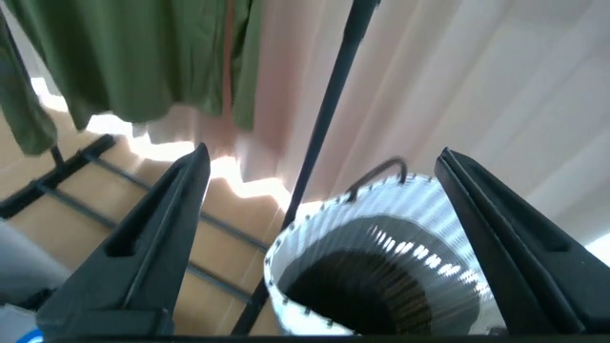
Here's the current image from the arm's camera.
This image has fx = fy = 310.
Camera-to-spot at (x=199, y=323) range? (Unit: cm) Use a full sentence.
=> The camera is separated from the spot at (x=199, y=323) by 75.2 centimeters.
The spot at (x=83, y=118) — depth? (Unit: cm) Use a full sentence.
=> The spot at (x=83, y=118) appears at a camera distance of 62.6 centimeters.
Give me the difference in range between the spot at (x=395, y=235) and the spot at (x=517, y=73), the first being farther. (Unit: cm) Use a full sentence.
=> Compared with the spot at (x=517, y=73), the spot at (x=395, y=235) is farther from the lens by 15.4 centimeters.
Report the depth value at the spot at (x=505, y=114). (Unit: cm) Tell me briefly.
=> The depth of the spot at (x=505, y=114) is 62.9 centimeters.
Checking: how far is the spot at (x=199, y=323) from the spot at (x=517, y=73)? (Unit: cm) Use a full sentence.
=> Taking depth into account, the spot at (x=199, y=323) and the spot at (x=517, y=73) are 87.8 centimeters apart.
